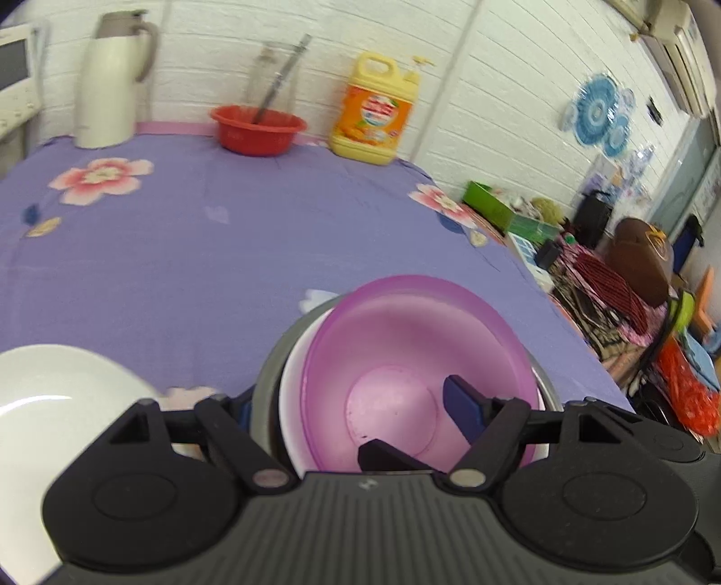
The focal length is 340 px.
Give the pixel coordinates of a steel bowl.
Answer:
(271, 374)

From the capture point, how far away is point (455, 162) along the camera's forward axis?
90.3cm

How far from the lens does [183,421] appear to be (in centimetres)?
8.3

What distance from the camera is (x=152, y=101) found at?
49.6cm

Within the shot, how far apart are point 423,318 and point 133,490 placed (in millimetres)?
138

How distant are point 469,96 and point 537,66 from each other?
0.277 m

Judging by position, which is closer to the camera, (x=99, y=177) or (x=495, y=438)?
(x=495, y=438)

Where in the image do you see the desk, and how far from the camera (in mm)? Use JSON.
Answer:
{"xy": [225, 251], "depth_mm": 314}

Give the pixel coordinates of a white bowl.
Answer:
[293,395]

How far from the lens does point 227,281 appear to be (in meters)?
0.284

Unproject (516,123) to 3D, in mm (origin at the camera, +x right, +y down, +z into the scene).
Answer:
(444, -542, 866)

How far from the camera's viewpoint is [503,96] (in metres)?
0.785

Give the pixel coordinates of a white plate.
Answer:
[44,405]

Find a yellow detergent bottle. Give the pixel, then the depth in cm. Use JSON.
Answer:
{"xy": [375, 113], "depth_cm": 61.0}

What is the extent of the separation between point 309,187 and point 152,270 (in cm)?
29.2

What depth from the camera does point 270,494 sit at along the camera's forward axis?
54mm

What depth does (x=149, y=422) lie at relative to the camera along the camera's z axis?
0.074 m

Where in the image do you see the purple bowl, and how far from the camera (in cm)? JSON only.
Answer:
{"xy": [406, 359], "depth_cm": 16.5}

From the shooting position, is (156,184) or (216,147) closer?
(156,184)

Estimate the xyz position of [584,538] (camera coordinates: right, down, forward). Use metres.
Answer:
(0.036, 0.040, 0.037)

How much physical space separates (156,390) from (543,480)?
8.71 inches

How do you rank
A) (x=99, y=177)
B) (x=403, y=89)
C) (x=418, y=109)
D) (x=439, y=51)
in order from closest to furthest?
(x=99, y=177) → (x=403, y=89) → (x=439, y=51) → (x=418, y=109)

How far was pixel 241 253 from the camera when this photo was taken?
32.0 centimetres
